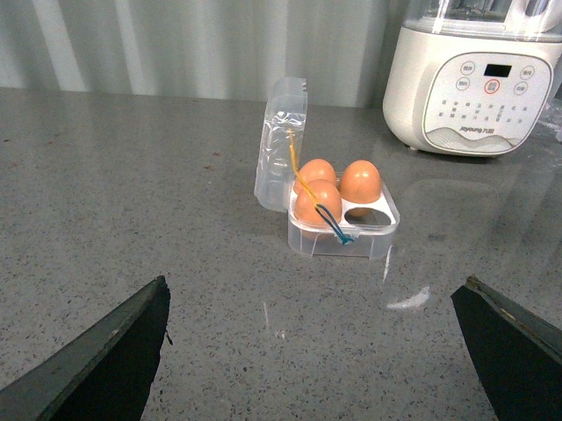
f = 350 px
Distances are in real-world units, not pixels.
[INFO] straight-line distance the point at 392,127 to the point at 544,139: 32 cm
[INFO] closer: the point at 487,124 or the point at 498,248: the point at 498,248
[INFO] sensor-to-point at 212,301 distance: 27 cm
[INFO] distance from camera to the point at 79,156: 48 cm
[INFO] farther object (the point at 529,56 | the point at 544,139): the point at 544,139
